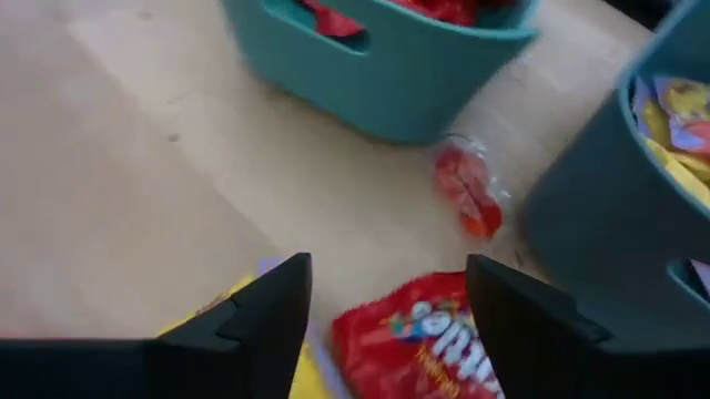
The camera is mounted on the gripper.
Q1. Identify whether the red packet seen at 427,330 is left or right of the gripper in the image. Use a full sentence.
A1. For alignment with the red packet seen at 427,330, the direction of travel is right.

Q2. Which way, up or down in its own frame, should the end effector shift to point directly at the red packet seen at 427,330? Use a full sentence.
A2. In the end effector's frame, pointing straight at the red packet seen at 427,330 requires the gripper to move down.

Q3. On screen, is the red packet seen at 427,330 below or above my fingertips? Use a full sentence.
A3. The red packet seen at 427,330 appears below the fingertips in the frame.

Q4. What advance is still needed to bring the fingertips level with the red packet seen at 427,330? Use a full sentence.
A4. Only counting the approach direction, the red packet seen at 427,330 is forward of the fingertip plane by 6 mm.

